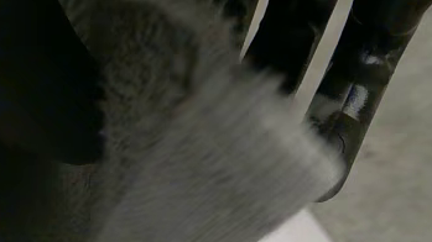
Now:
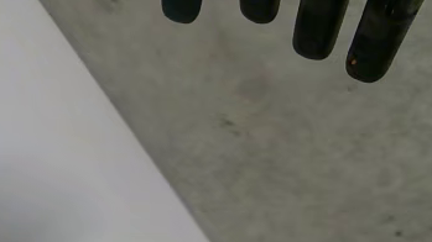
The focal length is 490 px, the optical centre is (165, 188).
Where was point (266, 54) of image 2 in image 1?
[409, 87]
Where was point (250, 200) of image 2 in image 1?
[396, 230]
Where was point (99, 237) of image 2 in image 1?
out of view
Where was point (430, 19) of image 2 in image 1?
out of view
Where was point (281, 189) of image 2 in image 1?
[429, 217]
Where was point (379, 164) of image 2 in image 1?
out of view
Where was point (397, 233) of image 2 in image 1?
out of view
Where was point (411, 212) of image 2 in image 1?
out of view
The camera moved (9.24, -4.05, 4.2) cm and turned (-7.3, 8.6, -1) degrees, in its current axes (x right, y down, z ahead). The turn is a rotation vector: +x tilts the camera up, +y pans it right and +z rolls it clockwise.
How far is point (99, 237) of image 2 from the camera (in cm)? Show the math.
In image 1: out of view, so can't triangulate
Depth ~ 42.3 cm
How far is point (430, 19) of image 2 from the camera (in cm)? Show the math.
In image 1: out of view, so can't triangulate
Depth ~ 51.9 cm
